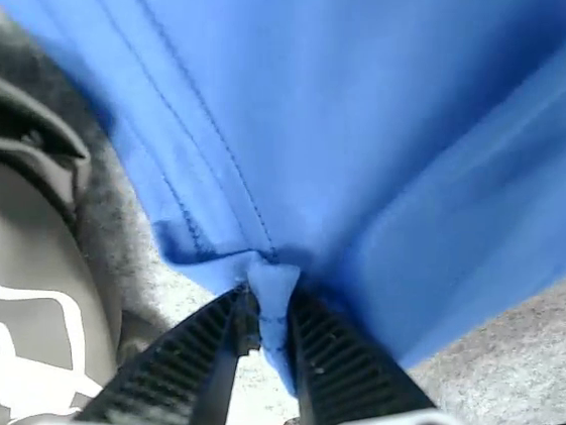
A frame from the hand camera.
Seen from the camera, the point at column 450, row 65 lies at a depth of 11.9 centimetres.
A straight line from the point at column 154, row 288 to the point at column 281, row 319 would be 6.9 centimetres long.
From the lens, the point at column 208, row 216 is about 13.4 centimetres away.
